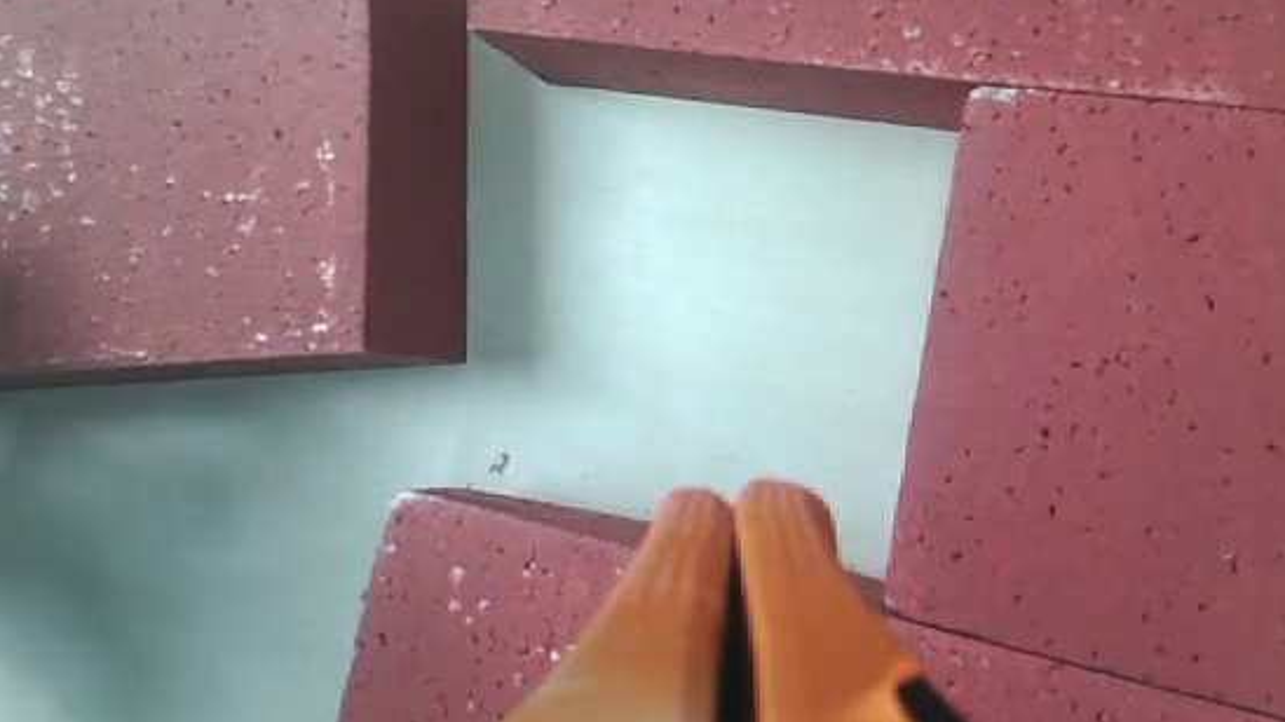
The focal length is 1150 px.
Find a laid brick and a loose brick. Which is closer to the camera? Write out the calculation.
Laid brick: at (1218, 411), depth ≈ 23.4 cm
Loose brick: at (212, 151), depth ≈ 31.9 cm
Compare the depths: 23.4 < 31.9
Answer: laid brick
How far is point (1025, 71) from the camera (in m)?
0.26
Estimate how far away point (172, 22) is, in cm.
33.1
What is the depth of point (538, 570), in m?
0.28
